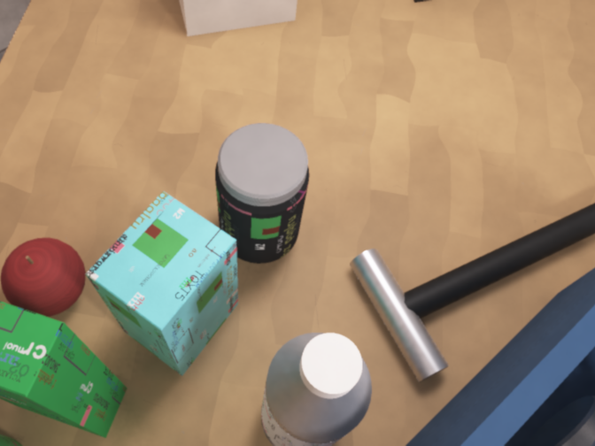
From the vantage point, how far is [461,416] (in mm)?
340

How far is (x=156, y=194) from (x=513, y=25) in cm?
44.7

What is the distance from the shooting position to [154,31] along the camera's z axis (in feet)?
1.98

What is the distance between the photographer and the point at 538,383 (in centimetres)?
28.7

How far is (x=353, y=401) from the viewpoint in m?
0.30

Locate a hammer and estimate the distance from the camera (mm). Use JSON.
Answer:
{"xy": [483, 272], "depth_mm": 474}

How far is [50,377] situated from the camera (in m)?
0.28

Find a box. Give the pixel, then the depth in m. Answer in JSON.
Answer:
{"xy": [169, 280], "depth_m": 0.339}

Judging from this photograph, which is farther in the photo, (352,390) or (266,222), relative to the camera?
(266,222)

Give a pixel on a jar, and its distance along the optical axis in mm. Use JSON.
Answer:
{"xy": [261, 190], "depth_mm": 387}

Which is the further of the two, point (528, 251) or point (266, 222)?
point (528, 251)

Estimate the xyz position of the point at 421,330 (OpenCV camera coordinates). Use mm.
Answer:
(97, 85, 446)

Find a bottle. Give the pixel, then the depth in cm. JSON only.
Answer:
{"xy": [315, 391], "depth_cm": 27.7}

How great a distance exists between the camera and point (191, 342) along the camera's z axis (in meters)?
0.40

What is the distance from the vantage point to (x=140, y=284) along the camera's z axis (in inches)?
13.24

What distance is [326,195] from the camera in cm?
52.5

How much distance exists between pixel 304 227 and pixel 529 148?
0.808 feet

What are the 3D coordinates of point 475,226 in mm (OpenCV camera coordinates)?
(163, 4, 523)

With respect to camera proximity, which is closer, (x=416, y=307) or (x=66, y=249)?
(x=66, y=249)

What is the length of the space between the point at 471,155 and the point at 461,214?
7.0 centimetres

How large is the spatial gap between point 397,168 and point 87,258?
0.983 ft
